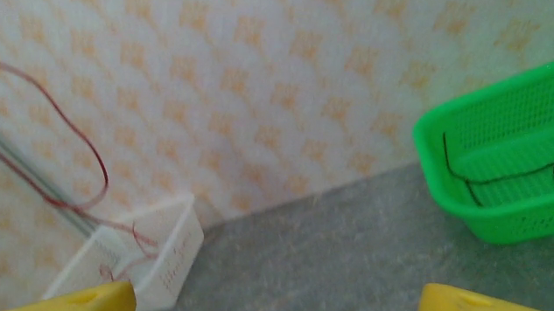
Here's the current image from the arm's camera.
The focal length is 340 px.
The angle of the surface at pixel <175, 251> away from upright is 23 deg.
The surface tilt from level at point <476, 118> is 81 deg.
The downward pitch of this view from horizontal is 26 deg.
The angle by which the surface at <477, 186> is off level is 1 deg.
